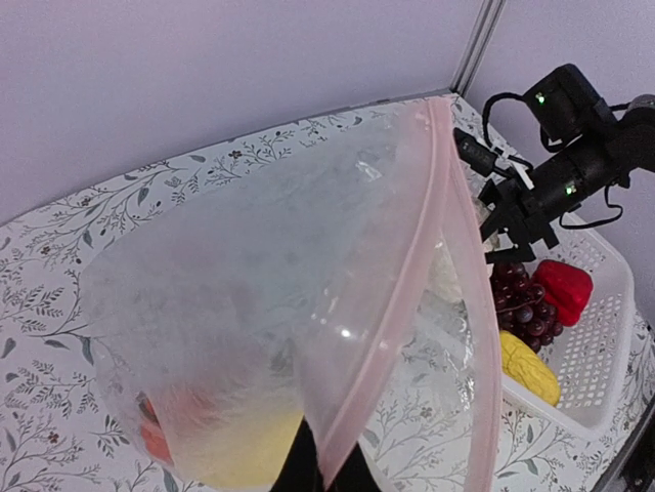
Operator: Which object has the greater depth, the spot at (217, 240) or the spot at (397, 93)?
Robot: For the spot at (217, 240) versus the spot at (397, 93), the deeper object is the spot at (397, 93).
Operator: Looking at this photo, what's the depth of the spot at (41, 157)?
Robot: As far as I can tell, the spot at (41, 157) is 0.363 m from the camera.
Operator: How far from the spot at (538, 106) is the spot at (346, 114)?
Robot: Straight-line distance, the spot at (346, 114) to the spot at (538, 106): 0.357 m.
Operator: Which lies at the greater depth: the spot at (346, 114) or the spot at (538, 106)?
Robot: Checking the spot at (346, 114) against the spot at (538, 106), the farther from the camera turns out to be the spot at (346, 114).
Operator: Guess how far the spot at (409, 378) is from the lens.
Robot: Along the camera's viewing axis, the spot at (409, 378) is 0.361 m out.
Operator: Estimate the distance that separates the spot at (397, 93) and the spot at (537, 469).
Robot: The real-world distance between the spot at (397, 93) and the spot at (537, 469) is approximately 0.672 m.
Operator: distance between the spot at (409, 378) and the spot at (217, 240)?
Robot: In the real scene, the spot at (409, 378) and the spot at (217, 240) are separated by 0.281 m, point to point.
